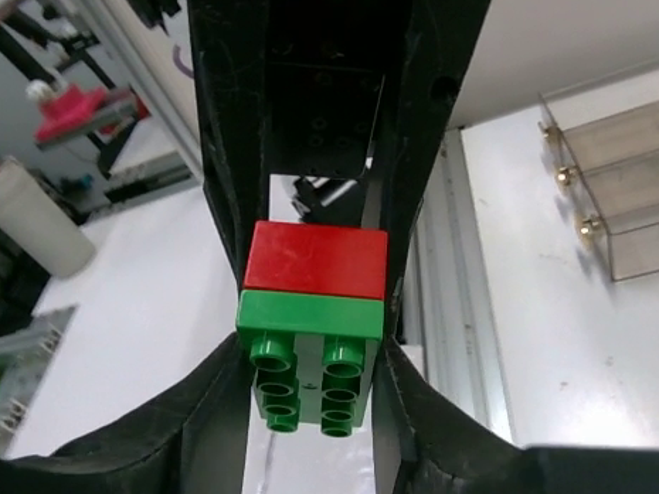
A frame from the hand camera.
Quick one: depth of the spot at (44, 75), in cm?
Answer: Roughly 140.8 cm.
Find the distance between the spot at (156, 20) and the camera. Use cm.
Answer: Roughly 48.3 cm.
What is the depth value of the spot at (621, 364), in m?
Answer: Roughly 0.430 m.
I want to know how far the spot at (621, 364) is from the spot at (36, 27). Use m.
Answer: Roughly 1.316 m.
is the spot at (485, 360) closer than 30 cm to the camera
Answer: No.
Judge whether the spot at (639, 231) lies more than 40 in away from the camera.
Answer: No.
